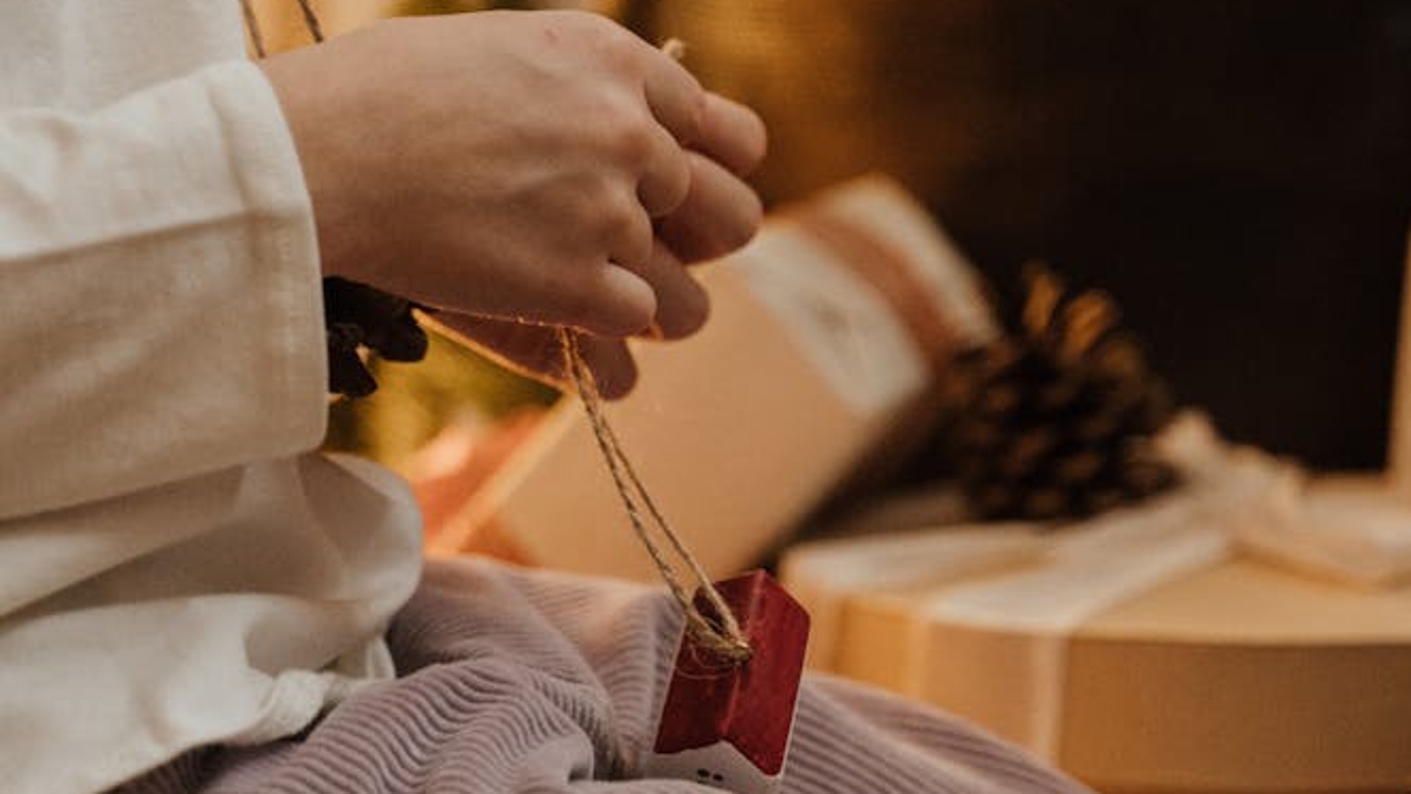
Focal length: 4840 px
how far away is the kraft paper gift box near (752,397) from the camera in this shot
1.48 meters
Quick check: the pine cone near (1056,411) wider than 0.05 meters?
yes
